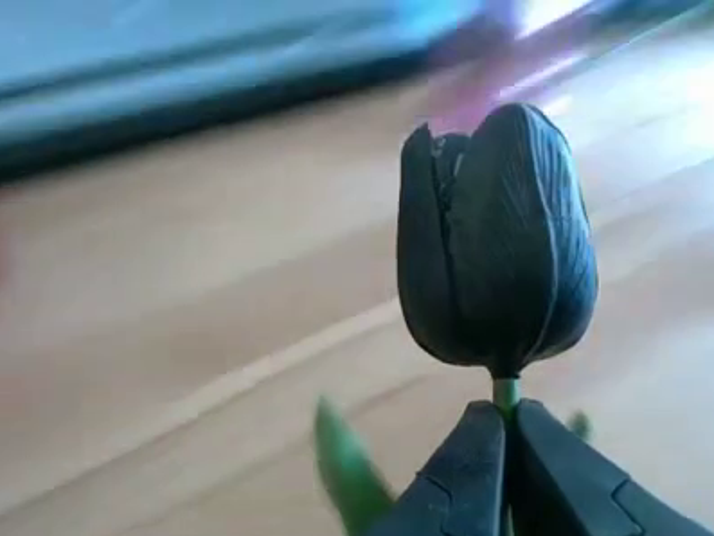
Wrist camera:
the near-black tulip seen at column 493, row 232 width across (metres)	0.035
